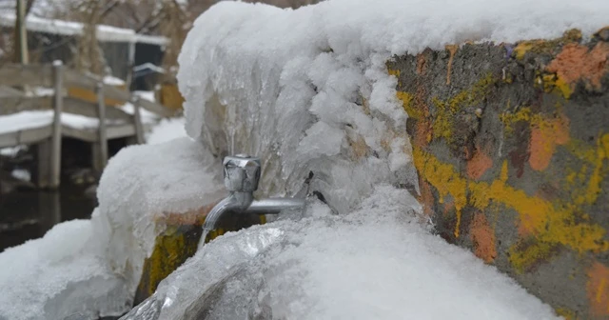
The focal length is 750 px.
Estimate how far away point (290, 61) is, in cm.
87.4
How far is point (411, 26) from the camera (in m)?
0.717
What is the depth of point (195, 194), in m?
1.031
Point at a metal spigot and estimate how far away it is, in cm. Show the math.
Location: (244, 193)
Edge pixels: (206, 216), (304, 198)
Size in the image = sqrt((304 - 206)^2 + (216 - 198)^2) = 100 px
Real size: about 11.5 cm
Distance from the camera = focal length * real size / size in the image = 750 * 11.5 / 100 = 86.2 cm
